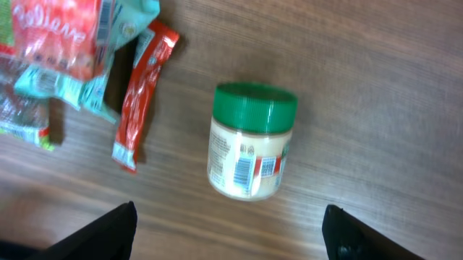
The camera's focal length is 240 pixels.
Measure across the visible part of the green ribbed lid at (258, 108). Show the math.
Real span ≈ 6.1 cm
Endpoints: (214, 101), (295, 114)
Span in pixels = √((295 − 214)² + (114 − 101)²) = 82 px
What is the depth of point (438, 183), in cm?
24.7
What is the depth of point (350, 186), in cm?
25.4
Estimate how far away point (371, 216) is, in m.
0.27
